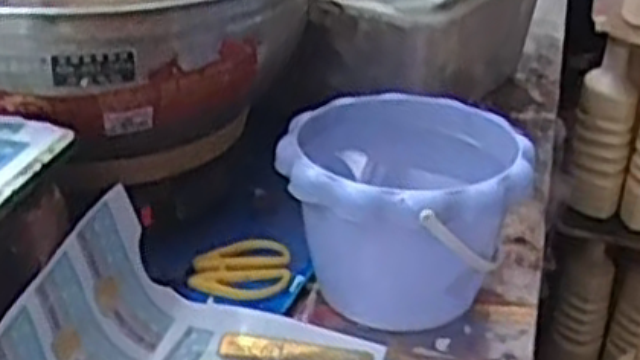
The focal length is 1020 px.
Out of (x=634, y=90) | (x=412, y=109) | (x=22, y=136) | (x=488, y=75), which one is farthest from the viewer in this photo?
(x=634, y=90)

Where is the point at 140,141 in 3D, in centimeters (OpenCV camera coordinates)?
(-10.9, -2.4, 63.4)

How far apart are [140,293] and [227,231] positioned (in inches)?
5.01

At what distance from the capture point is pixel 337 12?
0.796 metres

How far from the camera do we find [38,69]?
0.571m

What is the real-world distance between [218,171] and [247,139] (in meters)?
0.042

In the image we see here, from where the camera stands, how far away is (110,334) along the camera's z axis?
1.970 feet

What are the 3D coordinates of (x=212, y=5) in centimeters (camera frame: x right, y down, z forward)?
(-6.0, -9.9, 58.5)

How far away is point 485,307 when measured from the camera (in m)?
0.673

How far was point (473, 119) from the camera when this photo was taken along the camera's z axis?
66.9 cm

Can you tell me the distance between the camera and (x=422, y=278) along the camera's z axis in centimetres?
60.6

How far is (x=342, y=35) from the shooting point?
81.0cm

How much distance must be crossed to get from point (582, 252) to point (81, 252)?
94.7 centimetres

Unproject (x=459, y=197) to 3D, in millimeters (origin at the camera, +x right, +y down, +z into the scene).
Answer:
(77, 10, 561)

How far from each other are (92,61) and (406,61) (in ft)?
0.934

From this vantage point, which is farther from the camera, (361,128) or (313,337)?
(361,128)

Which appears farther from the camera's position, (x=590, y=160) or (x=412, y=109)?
(x=590, y=160)

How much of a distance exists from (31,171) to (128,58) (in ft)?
0.287

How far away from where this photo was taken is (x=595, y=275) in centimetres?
140.5

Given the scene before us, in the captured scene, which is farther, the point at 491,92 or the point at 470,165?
the point at 491,92

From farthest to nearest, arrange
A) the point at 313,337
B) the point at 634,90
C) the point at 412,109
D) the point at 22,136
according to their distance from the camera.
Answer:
the point at 634,90, the point at 412,109, the point at 313,337, the point at 22,136

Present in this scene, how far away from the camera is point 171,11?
1.892 ft

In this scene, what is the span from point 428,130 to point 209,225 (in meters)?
0.169
